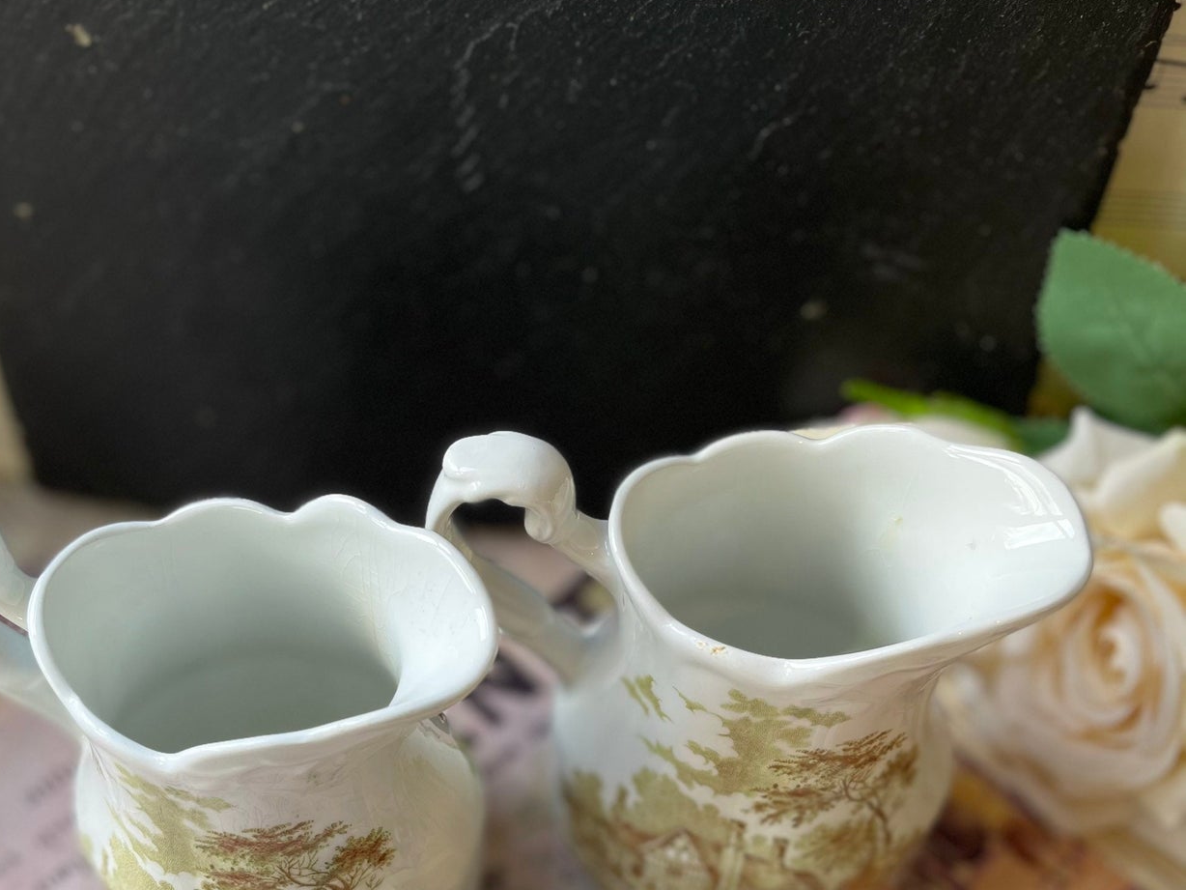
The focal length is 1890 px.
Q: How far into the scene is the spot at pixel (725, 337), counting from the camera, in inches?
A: Roughly 16.7 inches from the viewpoint.
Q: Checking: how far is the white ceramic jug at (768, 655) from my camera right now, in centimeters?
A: Estimated at 37.6 centimeters.
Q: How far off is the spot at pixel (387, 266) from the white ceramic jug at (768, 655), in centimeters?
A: Looks like 12.1 centimeters.
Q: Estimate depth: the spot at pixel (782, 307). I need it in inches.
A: Its depth is about 16.4 inches.
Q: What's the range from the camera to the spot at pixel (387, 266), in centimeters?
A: Maybe 41.2 centimeters.
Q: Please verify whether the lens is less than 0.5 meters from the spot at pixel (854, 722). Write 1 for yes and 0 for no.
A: 1
